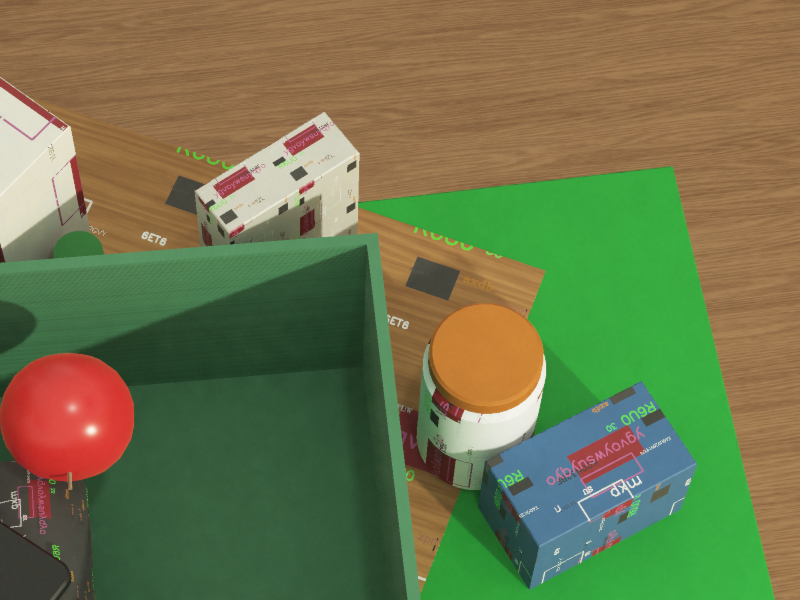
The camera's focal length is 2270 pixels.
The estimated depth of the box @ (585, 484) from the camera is 138 cm.
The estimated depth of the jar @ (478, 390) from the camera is 134 cm.
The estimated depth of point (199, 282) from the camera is 136 cm.
